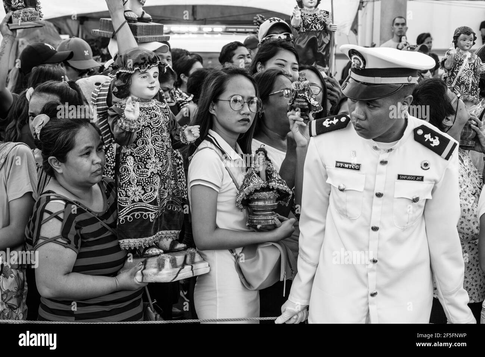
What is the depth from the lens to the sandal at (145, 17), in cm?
363.7
